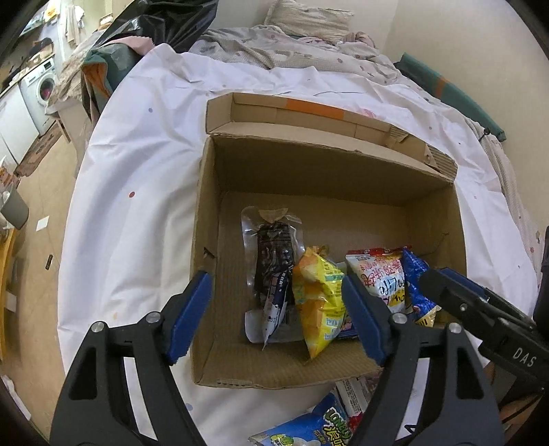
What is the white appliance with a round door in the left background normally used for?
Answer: It looks like a washing machine, which is used for washing clothes.
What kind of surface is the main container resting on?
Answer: It is resting on a surface covered with a rumpled white sheet.
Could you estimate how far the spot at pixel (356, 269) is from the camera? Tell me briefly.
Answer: 20.4 centimetres, roughly.
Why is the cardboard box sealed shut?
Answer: It isn't sealed; it's open.
